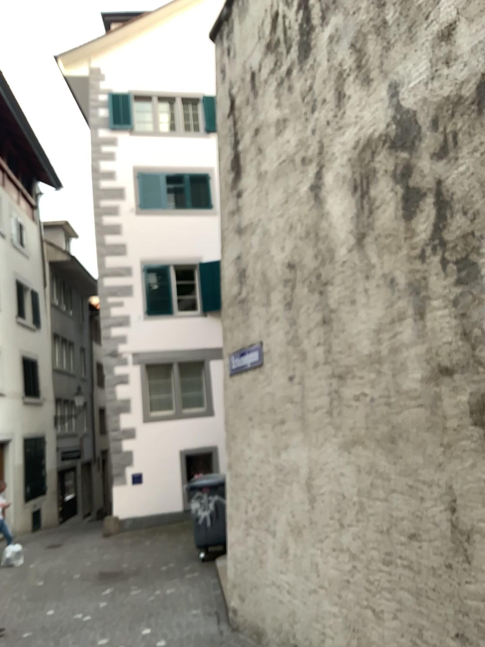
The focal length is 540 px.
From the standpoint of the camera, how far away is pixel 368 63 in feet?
12.0

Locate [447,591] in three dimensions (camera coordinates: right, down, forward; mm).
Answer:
(1060, 1404, 2834)

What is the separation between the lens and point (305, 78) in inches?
181

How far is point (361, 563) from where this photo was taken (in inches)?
140

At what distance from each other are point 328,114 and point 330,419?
7.56 ft

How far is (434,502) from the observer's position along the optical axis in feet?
9.68

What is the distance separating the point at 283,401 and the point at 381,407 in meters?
1.43

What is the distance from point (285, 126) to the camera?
495 cm

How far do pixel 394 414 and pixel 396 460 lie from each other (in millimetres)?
269

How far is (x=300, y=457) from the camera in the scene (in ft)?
14.4

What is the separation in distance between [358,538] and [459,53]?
2949 millimetres

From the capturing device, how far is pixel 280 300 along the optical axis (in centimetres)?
488

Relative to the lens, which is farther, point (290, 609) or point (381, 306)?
point (290, 609)

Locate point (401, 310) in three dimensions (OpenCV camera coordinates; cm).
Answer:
(94, -6, 325)

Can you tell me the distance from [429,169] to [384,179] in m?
0.43

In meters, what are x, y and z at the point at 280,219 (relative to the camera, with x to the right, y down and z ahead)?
(0.34, -0.92, 4.95)

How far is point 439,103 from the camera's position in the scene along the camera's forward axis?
2977mm

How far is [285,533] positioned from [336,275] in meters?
2.22

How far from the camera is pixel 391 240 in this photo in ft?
11.0
